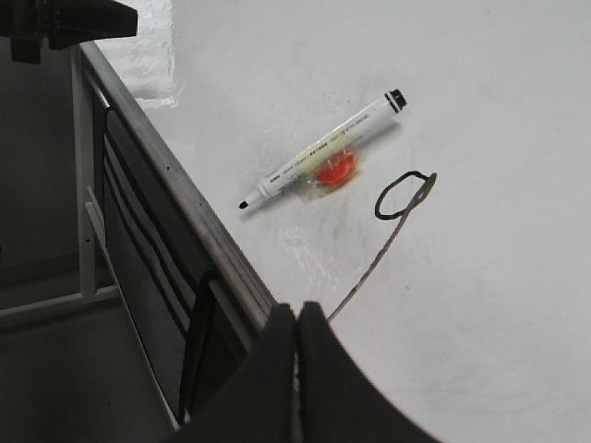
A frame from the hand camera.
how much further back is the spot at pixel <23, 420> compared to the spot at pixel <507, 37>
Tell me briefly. Roughly 77.3 cm.
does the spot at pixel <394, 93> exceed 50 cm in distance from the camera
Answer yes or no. No
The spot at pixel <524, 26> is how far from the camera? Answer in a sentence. It's 30.7 cm away.
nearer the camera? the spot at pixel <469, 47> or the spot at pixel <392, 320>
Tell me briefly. Looks like the spot at pixel <392, 320>.
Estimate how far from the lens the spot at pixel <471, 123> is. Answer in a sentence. The camera is 29.6 cm from the spot at pixel <471, 123>.
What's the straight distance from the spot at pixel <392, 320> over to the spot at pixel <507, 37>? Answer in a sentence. The distance is about 20.6 cm.
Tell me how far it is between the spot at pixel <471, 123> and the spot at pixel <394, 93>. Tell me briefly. About 5.6 cm.
